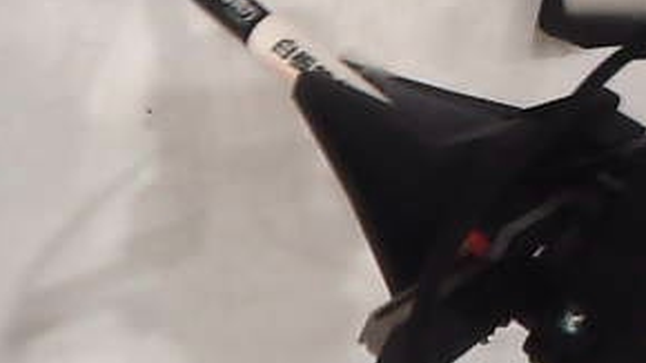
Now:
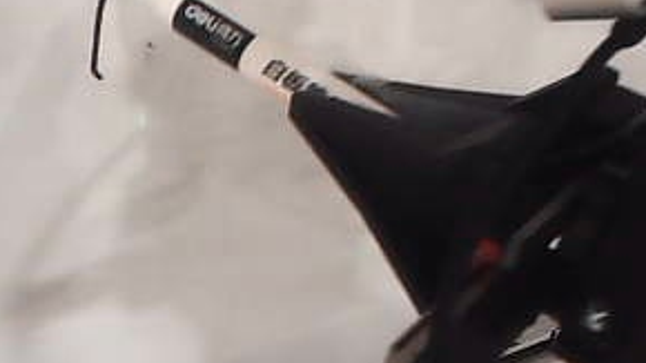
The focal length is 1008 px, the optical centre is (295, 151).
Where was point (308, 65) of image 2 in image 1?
moved
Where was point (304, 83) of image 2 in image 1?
moved
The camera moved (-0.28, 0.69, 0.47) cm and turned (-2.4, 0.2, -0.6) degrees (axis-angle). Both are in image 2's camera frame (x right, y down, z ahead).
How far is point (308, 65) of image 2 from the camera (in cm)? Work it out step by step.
In image 1: it moved, so can't triangulate
Estimated depth ≈ 30.6 cm
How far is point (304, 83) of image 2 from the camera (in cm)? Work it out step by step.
In image 1: it moved, so can't triangulate
Estimated depth ≈ 29.8 cm
